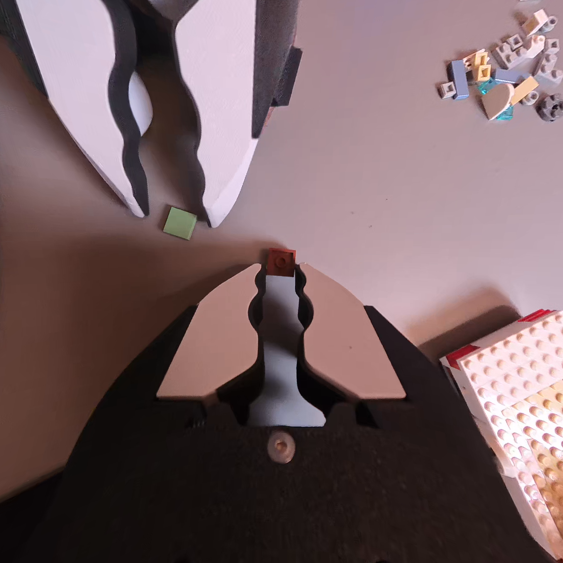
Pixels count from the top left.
Q1. Camera-to-surface at [443, 39] range in centimeters? Roughly is fine.
A1. 16 cm, roughly.

Q2. Would you say the surface at [480, 118] sits under 40 cm away from the camera?
A2. yep

Q3. If I'm looking through this camera, how far away is the surface at [184, 300] in centimeters? Roughly is fine.
A3. That's 15 cm.

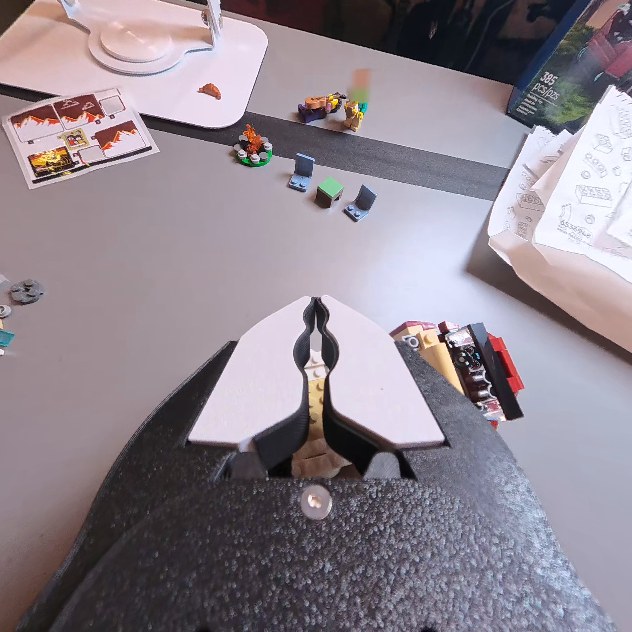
Q4. Camera-to-surface at [13, 153] range in centimeters? Roughly is fine.
A4. 21 cm, roughly.

Q5. Would you say the surface at [138, 321] sits under 9 cm away from the camera?
A5. nope

Q6. If I'm looking through this camera, how far away is the surface at [553, 185] in centimeters? Roughly is fine.
A6. That's 21 cm.

